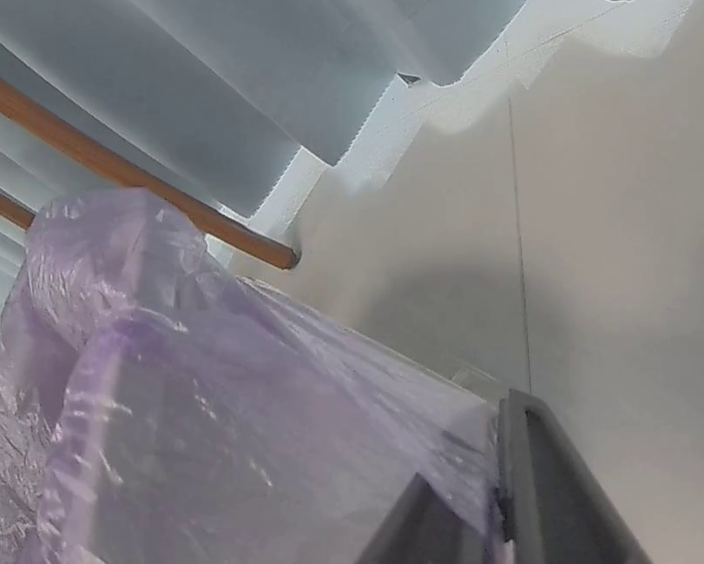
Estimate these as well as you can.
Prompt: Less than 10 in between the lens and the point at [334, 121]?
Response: no

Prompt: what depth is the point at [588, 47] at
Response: ~35 cm

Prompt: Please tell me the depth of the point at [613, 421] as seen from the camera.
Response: ~22 cm

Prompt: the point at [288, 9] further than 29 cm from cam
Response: yes

